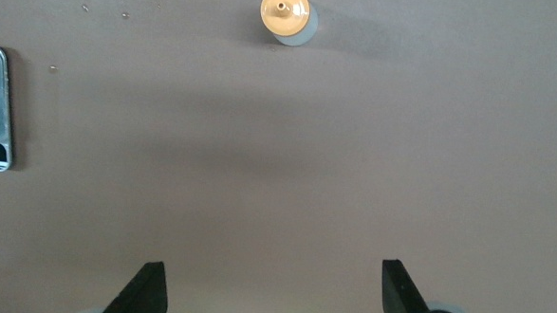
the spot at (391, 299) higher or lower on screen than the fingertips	Lower.
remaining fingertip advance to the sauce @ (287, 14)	9.6 inches.
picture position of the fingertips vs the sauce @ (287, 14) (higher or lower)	Lower.
